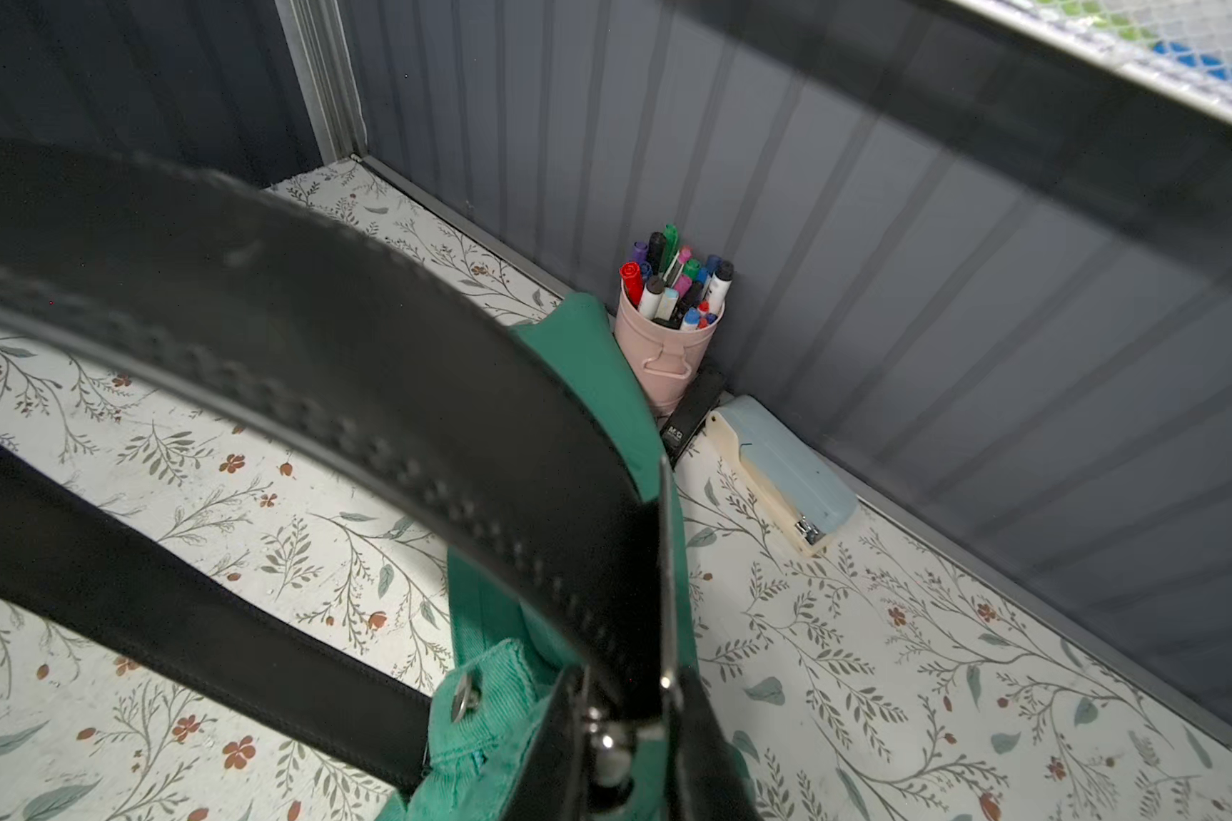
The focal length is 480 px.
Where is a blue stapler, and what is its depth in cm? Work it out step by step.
Position in the image: (804, 494)
Opposite edges: (717, 408), (836, 532)
Size in the image = √((836 - 717)² + (532 - 408)²) = 172 px
Physical size ≈ 14.3 cm
Depth = focal length · physical size / size in the image = 480 · 14.3 / 172 = 39.9 cm
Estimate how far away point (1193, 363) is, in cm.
31.2
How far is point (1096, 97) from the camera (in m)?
0.269
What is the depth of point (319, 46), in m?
0.565
